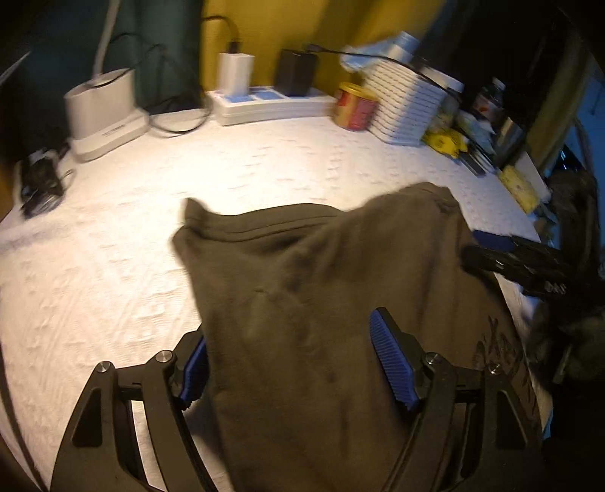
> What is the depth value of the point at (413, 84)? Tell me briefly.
221 mm.
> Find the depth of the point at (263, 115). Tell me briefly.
That's 253 mm.
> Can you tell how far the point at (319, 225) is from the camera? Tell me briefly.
I'd estimate 140 mm.
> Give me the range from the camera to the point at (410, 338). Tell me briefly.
That's 85 mm.
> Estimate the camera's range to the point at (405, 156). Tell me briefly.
I'd say 294 mm.
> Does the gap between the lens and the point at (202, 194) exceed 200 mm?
No.
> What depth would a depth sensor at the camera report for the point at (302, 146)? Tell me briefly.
242 mm from the camera.
